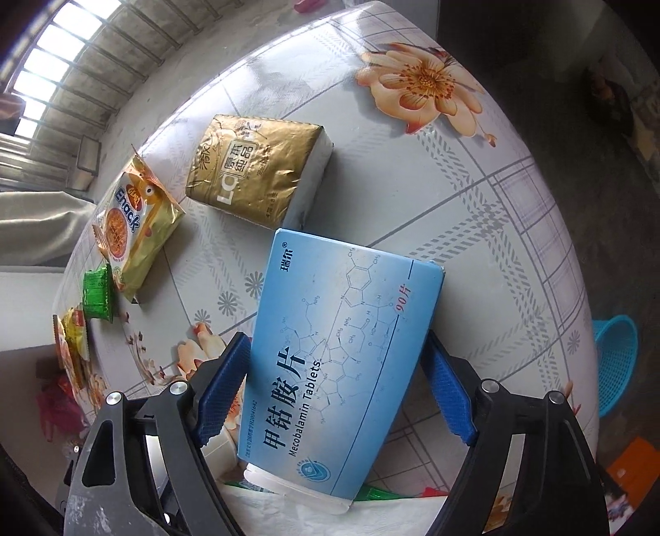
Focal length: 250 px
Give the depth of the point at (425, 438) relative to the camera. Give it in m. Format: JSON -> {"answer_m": 0.126}
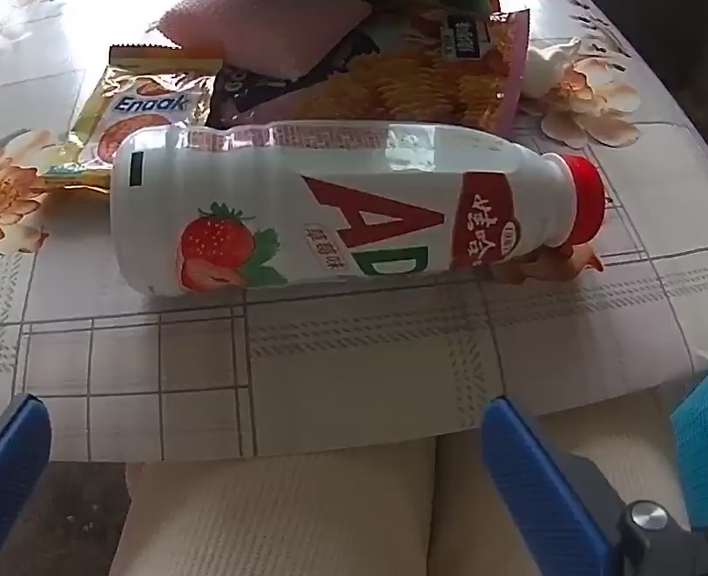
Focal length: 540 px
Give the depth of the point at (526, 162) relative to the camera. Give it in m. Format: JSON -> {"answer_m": 0.198}
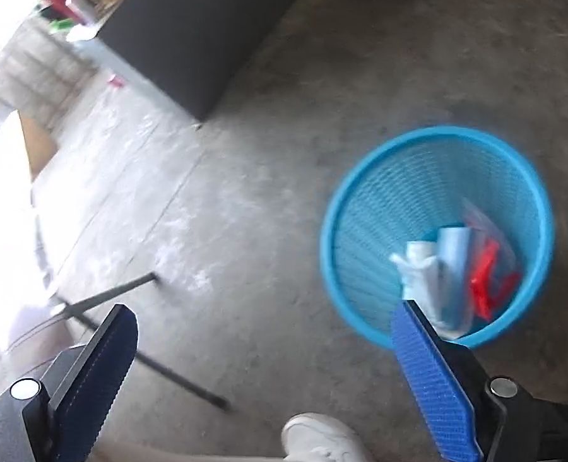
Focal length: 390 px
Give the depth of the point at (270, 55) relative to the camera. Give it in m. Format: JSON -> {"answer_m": 0.998}
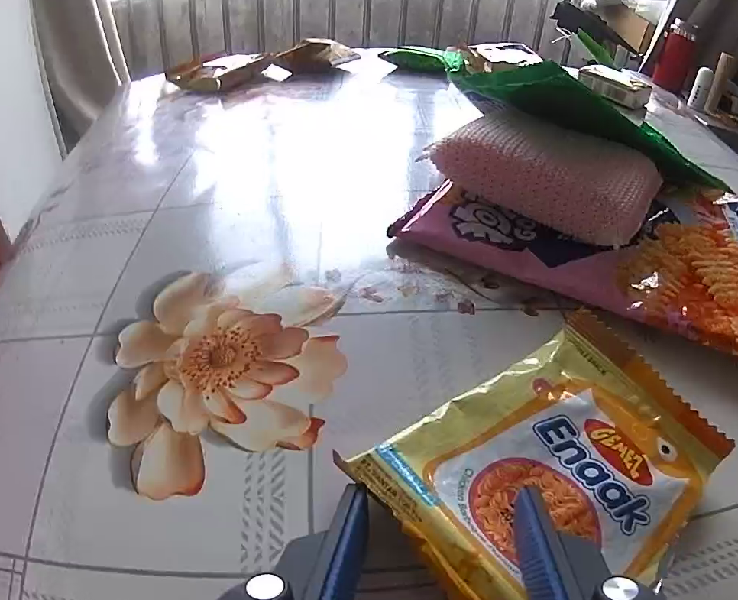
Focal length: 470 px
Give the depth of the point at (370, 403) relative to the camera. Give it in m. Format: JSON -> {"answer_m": 0.151}
